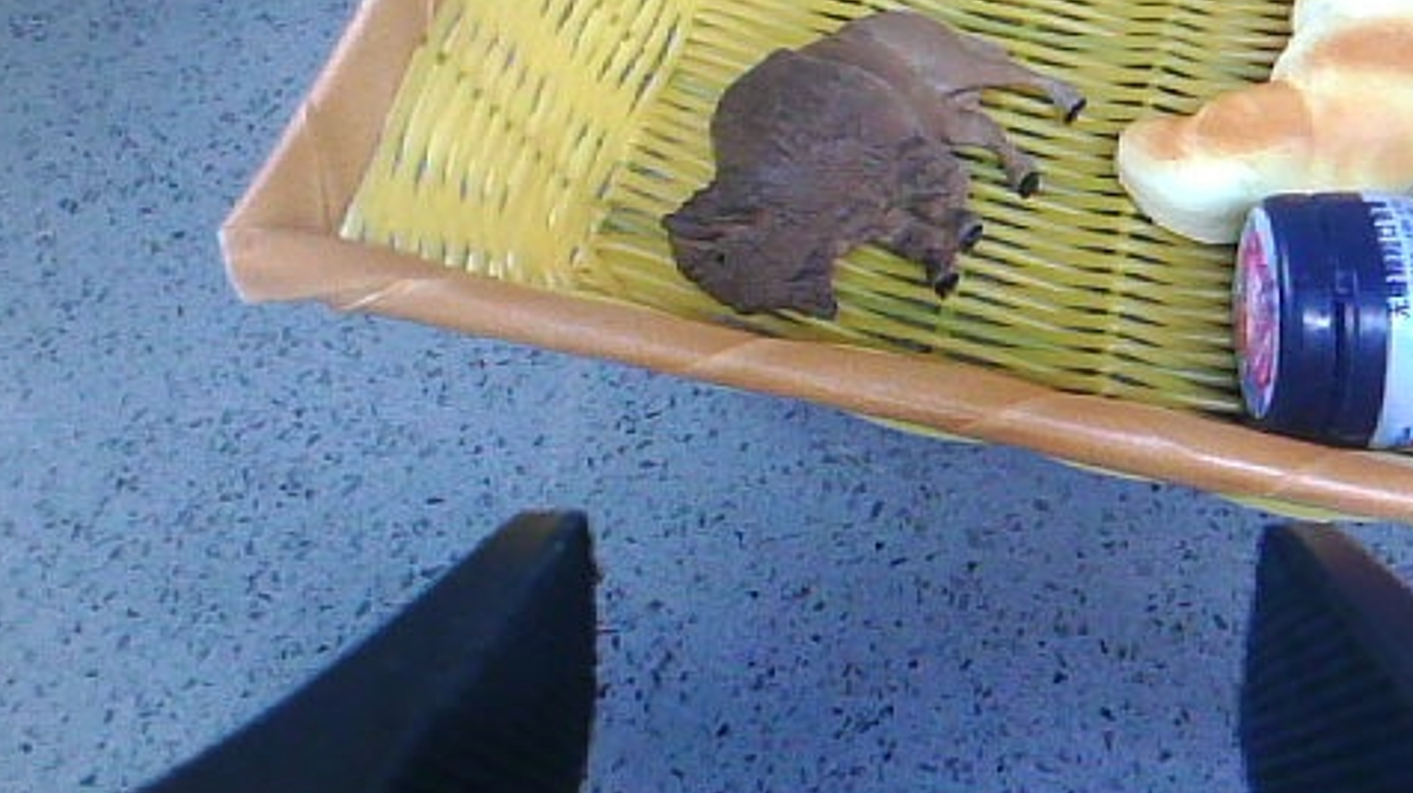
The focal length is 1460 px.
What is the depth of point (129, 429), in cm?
29.6
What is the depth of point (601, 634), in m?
0.273
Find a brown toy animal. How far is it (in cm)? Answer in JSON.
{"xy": [832, 138], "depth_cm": 28.8}
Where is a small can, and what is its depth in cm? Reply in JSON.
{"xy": [1399, 319], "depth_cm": 25.6}
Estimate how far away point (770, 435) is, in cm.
29.4
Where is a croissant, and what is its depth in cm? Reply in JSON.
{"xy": [1393, 78], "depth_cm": 29.4}
